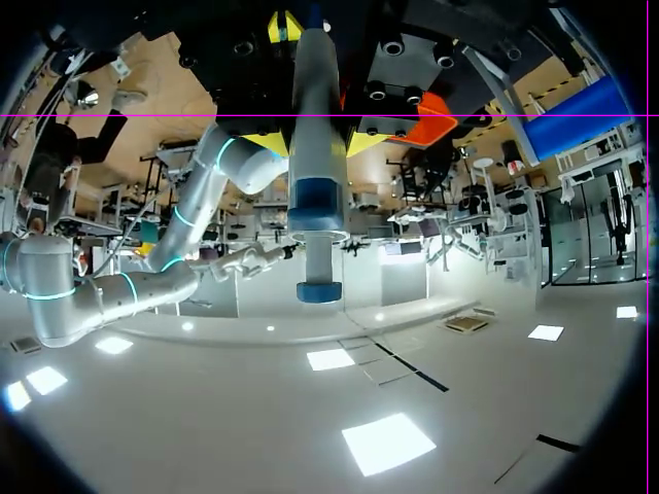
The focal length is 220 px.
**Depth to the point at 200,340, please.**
about 10.0 feet

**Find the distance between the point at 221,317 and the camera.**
about 15.1 feet

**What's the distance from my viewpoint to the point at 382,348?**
about 9.8 feet

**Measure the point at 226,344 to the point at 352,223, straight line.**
about 10.3 feet

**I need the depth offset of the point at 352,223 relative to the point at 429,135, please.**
about 11.6 feet

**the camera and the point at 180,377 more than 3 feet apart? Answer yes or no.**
yes

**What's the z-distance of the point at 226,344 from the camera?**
about 10.2 feet

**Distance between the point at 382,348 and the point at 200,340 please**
about 9.9 feet

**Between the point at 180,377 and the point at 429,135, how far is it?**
about 10.5 feet

